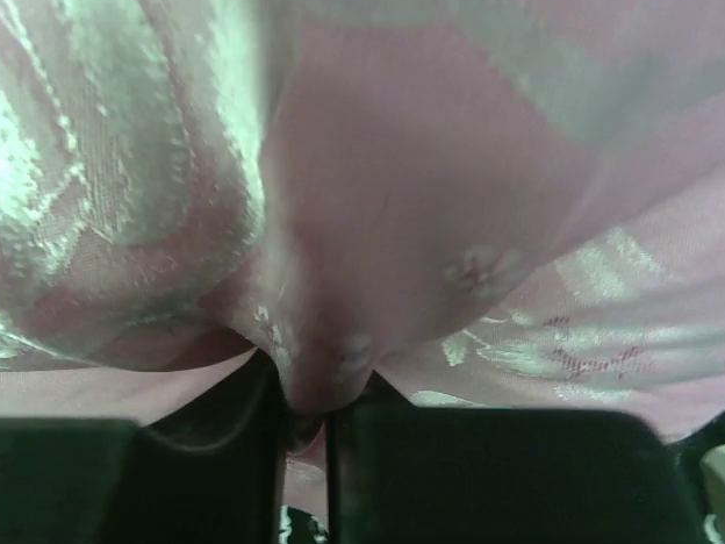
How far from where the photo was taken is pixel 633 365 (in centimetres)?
18.2

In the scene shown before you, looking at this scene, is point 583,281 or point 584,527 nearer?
point 584,527

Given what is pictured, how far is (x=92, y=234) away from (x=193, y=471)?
5.10 inches

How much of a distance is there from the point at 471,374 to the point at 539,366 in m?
0.024

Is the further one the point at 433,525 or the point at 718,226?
the point at 718,226

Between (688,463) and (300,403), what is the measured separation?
260 millimetres

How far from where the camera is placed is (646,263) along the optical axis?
166mm

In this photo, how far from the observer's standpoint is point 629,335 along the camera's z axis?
0.176 m

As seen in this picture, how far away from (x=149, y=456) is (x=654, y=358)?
7.43 inches

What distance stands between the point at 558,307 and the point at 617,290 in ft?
0.063

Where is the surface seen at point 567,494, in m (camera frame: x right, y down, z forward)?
(0.013, 0.014, 0.032)

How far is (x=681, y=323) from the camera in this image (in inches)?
6.91

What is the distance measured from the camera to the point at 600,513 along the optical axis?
0.031m

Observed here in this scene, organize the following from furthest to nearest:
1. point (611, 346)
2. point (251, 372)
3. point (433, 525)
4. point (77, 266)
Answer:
point (611, 346) → point (77, 266) → point (251, 372) → point (433, 525)

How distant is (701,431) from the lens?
0.875 feet

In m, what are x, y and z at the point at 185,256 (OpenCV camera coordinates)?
(-0.053, -0.005, 0.148)

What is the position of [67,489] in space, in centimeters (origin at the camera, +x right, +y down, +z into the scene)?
(-1.8, 1.4, 3.0)

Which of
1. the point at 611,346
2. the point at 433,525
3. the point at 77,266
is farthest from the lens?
the point at 611,346

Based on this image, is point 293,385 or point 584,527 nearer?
point 584,527

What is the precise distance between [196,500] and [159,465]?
13mm

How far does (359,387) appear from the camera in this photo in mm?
95

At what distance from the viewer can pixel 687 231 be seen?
6.43 inches

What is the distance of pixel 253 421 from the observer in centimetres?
7.8
